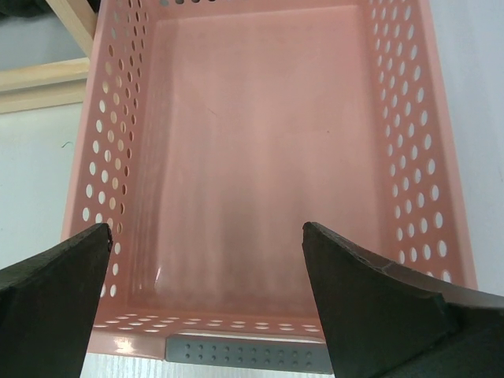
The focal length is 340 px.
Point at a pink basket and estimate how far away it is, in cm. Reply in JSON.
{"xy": [266, 125], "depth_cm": 28.1}
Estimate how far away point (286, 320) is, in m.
0.231
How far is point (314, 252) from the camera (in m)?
0.133
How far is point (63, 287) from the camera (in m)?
0.102
